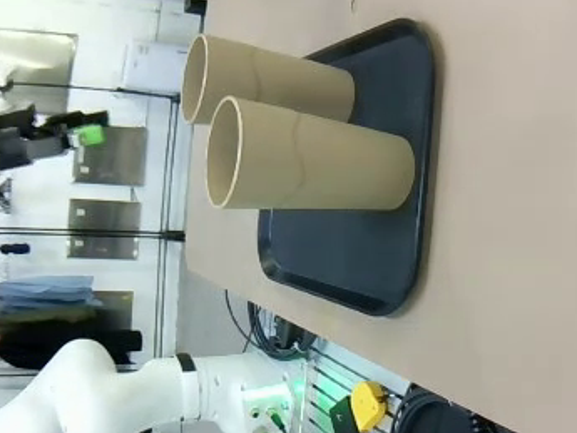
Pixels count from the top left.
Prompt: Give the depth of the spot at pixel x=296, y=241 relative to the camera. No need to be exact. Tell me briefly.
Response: Estimated at 0.7 metres.

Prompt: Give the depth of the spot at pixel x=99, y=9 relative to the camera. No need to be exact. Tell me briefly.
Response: Estimated at 4.1 metres.

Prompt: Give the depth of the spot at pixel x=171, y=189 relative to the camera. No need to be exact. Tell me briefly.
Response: Estimated at 4.3 metres.

